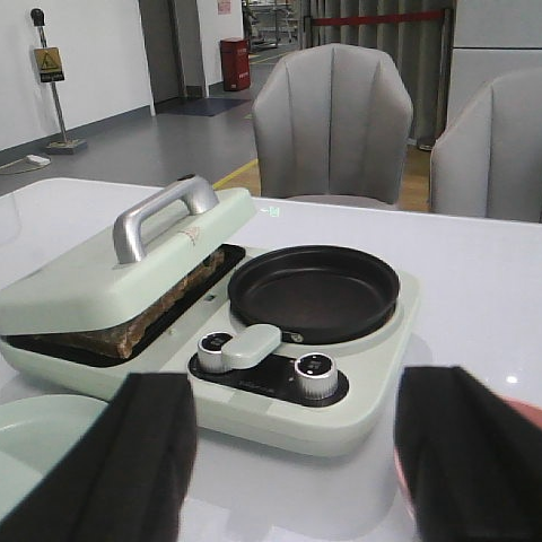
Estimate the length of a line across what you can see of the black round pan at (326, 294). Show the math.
Real size ≈ 15.7 cm
Opposite edges: (228, 294), (398, 294)
Size in pixels = 398 − 228 = 170 px
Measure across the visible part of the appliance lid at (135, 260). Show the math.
Real size ≈ 26.0 cm
Opposite edges: (18, 335), (246, 190)
Size in pixels = √((246 − 18)² + (335 − 190)²) = 270 px
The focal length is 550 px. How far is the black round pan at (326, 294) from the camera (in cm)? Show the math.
Depth = focal length × real size ÷ size in pixels = 550 × 15.7 ÷ 170 = 50.8 cm
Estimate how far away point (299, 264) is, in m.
0.599
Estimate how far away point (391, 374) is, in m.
0.438
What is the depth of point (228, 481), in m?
0.423
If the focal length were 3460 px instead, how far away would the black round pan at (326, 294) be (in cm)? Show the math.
Depth = focal length × real size ÷ size in pixels = 3460 × 15.7 ÷ 170 = 319.5 cm
